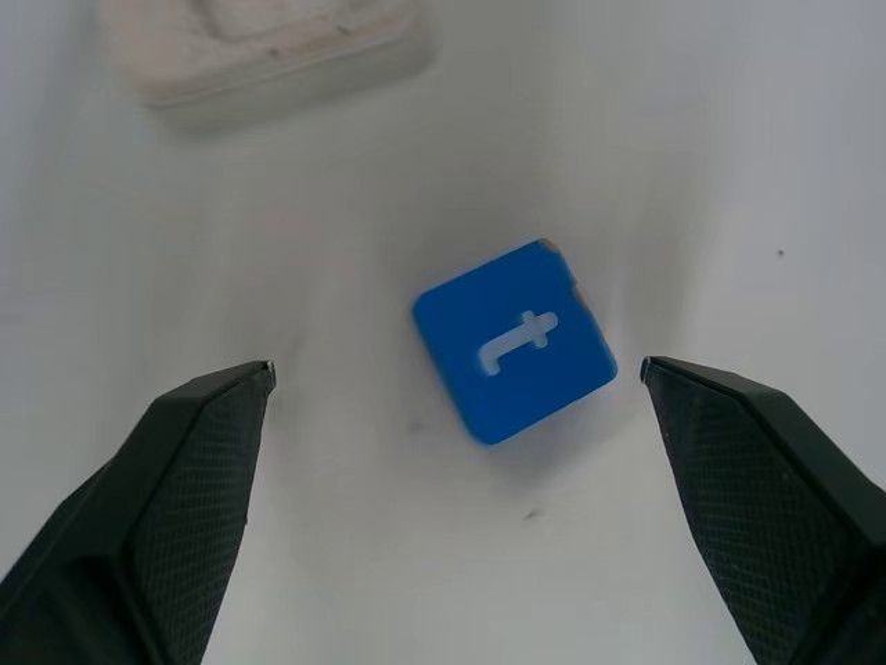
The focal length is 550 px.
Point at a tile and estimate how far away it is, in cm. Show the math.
Pixel: (514, 340)
Edges: (478, 269), (550, 413)
Span in the image = √((550 − 478)² + (413 − 269)²) = 161 px
Real span ≈ 3.1 cm
Distance from the camera = focal length × real span ÷ span in the image = 550 × 3.1 ÷ 161 = 10.6 cm
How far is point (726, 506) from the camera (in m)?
0.08
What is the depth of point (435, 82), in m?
0.13
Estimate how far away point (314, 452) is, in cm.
10.8
